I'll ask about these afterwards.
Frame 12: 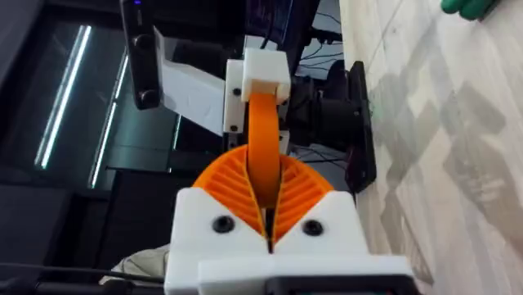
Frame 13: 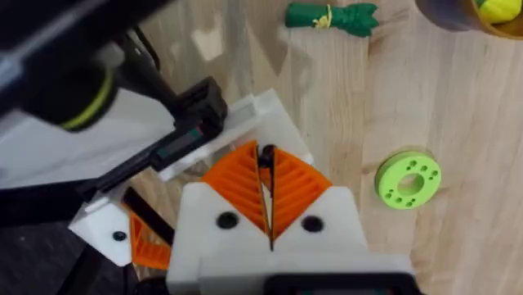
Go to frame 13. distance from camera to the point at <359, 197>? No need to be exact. approximately 443 mm
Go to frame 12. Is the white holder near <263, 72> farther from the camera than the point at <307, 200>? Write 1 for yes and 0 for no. 1
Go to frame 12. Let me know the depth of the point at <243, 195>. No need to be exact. approximately 113 mm
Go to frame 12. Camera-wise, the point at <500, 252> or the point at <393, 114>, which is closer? the point at <500, 252>
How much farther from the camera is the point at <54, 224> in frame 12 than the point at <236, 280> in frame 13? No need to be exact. 1744 mm
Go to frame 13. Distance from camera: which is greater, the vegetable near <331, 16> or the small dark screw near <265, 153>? the vegetable
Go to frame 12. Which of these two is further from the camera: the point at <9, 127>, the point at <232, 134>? the point at <9, 127>
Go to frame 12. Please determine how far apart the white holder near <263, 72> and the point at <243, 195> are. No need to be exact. approximately 116 mm
